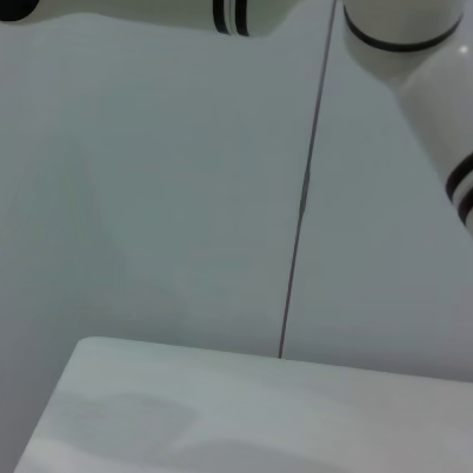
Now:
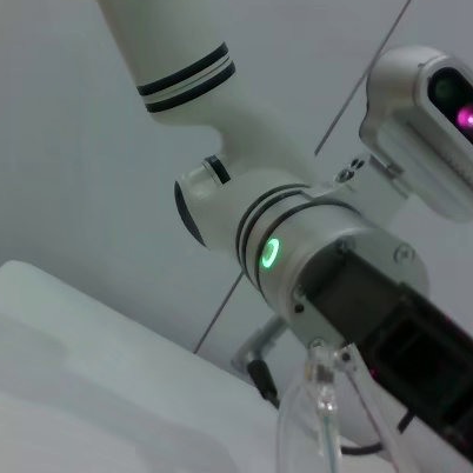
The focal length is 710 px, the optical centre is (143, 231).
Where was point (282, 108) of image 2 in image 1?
[266, 107]
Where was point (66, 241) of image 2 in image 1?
[122, 303]
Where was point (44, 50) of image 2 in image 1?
[36, 143]
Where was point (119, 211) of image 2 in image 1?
[158, 256]
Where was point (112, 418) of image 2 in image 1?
[237, 438]
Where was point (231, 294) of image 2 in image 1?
[290, 290]
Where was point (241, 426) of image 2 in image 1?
[354, 403]
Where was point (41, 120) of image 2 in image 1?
[58, 205]
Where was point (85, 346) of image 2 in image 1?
[182, 387]
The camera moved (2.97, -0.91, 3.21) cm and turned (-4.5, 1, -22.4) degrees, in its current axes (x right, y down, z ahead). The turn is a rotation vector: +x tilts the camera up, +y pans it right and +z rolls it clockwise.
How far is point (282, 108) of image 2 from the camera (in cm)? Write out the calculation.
Same point in image 1: (266, 107)
Lens distortion: small
With the camera's turn undone = (266, 107) rotated by (4.5, -1, 22.4) degrees = (304, 105)
Shift in x = 304 - 282 = 22 px
Pixels from centre = 304 - 143 = 161 px
Depth = (focal length × move right - pixels from centre × move ahead) / shift = (710 × 2.97 - 161 × 3.21) / 22 = (2108.7 - 516.81) / 22 = 1591.89 / 22 = 72.4 cm
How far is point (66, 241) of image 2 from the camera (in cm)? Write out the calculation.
Same point in image 1: (122, 303)
Lens distortion: small
With the camera's turn undone = (122, 303) rotated by (4.5, -1, 22.4) degrees = (95, 233)
Shift in x = 95 - 66 = 29 px
Pixels from centre = 95 - 143 = -48 px
Depth = (focal length × move right - pixels from centre × move ahead) / shift = (710 × 2.97 - (-48) × 3.21) / 29 = (2108.7 - (-154.08)) / 29 = 2262.78 / 29 = 78.0 cm
